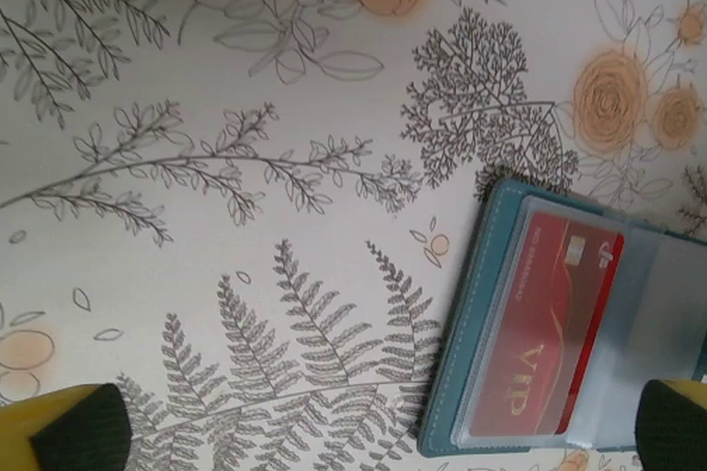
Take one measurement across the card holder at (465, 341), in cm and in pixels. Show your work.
True span ≈ 9.8 cm
Edges: (575, 447), (642, 223)
Apparent span = √((642 - 575)² + (447 - 223)²) = 234 px
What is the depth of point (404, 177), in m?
0.178
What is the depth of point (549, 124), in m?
0.201
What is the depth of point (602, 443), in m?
0.237
